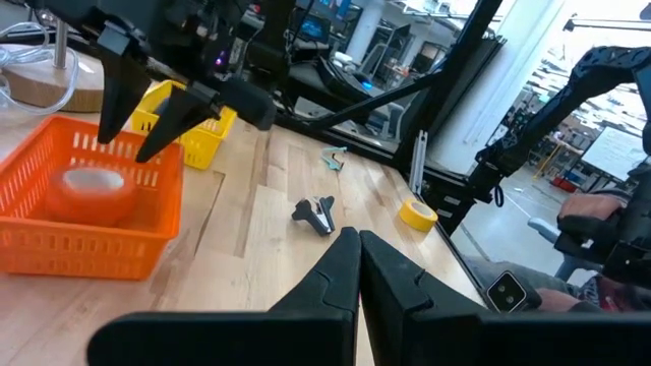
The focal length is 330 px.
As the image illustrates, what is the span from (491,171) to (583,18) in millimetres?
3550

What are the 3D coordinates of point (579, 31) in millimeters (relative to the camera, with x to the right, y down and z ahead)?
(2506, -1554, 3250)

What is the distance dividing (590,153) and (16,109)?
4.402 metres

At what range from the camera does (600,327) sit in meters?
0.035

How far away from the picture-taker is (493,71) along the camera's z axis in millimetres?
3288

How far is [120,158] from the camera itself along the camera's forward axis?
319 millimetres

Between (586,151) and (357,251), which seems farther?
(586,151)

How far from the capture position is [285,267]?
0.341 metres

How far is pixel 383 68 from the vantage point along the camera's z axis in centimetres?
350.2

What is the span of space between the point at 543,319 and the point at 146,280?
0.285 meters

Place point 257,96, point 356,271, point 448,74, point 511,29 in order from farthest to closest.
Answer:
point 511,29 → point 448,74 → point 257,96 → point 356,271

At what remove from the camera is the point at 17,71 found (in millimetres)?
383

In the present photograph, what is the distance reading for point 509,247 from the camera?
9.012ft

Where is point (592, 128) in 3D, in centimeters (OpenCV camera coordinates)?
(280.4, -61.6, 345.5)

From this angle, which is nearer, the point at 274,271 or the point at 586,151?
the point at 274,271

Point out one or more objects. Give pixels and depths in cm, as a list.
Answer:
- tape roll (91,188): 25.8 cm

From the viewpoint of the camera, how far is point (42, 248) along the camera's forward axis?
0.204 m

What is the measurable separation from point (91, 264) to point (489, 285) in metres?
0.484
